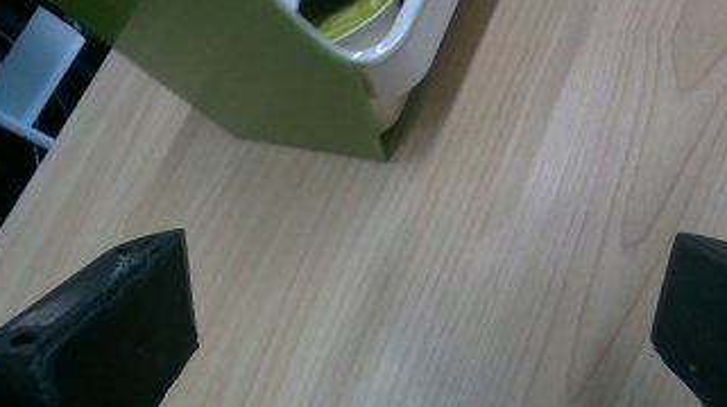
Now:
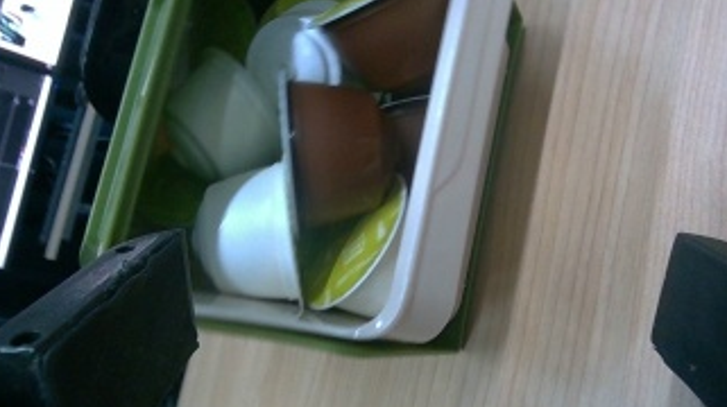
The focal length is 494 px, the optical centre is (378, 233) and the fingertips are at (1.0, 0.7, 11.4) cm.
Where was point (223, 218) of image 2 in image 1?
out of view
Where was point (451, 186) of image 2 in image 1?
out of view
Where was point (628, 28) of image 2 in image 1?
out of view
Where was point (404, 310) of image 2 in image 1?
[401, 44]
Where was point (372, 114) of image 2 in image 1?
out of view
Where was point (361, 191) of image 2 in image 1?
out of view
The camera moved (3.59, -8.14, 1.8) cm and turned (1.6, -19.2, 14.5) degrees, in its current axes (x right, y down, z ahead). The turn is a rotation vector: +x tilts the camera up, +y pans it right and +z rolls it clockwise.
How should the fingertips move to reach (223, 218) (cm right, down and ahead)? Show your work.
In image 1: out of view, so can't triangulate
Depth by eye ≈ 16.3 cm
Right of the camera = (x - centre x) * depth / focal length = (223 - 378) * 16.3 / 494 = -5.1 cm
Down from the camera = (y - centre y) * depth / focal length = (218 - 233) * 16.3 / 494 = -0.5 cm
Offset = (right, down, depth) - fingertips = (-5.1, -0.5, 16.3) - (1.0, 0.7, 11.4) = (-6.1, -1.2, 4.9) cm
Would closing now pinch that exact spot? no
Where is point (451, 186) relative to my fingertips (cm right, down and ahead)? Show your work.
In image 1: out of view, so can't triangulate
Depth by eye ≈ 13.5 cm
Right of the camera = (x - centre x) * depth / focal length = (451 - 378) * 13.5 / 494 = 2.0 cm
Down from the camera = (y - centre y) * depth / focal length = (186 - 233) * 13.5 / 494 = -1.3 cm
Offset = (right, down, depth) - fingertips = (2.0, -1.3, 13.5) - (1.0, 0.7, 11.4) = (1.0, -2.0, 2.1) cm
Would closing now pinch that exact spot? no
